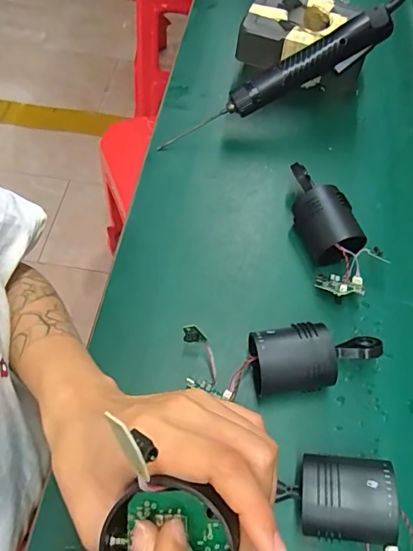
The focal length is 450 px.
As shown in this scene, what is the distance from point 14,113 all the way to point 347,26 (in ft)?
4.96

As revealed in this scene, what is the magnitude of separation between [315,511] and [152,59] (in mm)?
1421

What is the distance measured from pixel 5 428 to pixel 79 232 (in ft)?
3.60

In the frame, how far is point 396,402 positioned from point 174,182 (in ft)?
1.06

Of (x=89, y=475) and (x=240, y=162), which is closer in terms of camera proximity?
(x=89, y=475)

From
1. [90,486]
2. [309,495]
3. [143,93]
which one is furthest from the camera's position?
[143,93]

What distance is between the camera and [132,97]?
5.255 feet

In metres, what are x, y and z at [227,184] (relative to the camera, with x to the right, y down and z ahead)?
(0.026, -0.107, 0.513)

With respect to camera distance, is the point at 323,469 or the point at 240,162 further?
the point at 240,162

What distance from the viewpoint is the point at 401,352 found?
427mm

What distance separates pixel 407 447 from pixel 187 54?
21.23 inches

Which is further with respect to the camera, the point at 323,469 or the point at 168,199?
the point at 168,199

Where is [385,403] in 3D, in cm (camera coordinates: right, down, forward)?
(16.2, 11.4, 40.6)

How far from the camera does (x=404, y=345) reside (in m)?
0.43

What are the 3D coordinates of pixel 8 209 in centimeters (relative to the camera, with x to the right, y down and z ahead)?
(-15.9, -5.5, 37.2)

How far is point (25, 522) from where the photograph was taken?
0.37 meters

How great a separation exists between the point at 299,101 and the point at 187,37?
19.0 cm

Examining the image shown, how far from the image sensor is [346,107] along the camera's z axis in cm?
56.3

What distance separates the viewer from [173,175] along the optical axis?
51.8cm

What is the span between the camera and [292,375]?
14.72 inches

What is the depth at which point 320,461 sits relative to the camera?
1.141 feet

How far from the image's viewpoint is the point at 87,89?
1.70 meters

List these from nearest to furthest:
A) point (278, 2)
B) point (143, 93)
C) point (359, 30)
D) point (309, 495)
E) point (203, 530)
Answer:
point (203, 530), point (309, 495), point (359, 30), point (278, 2), point (143, 93)
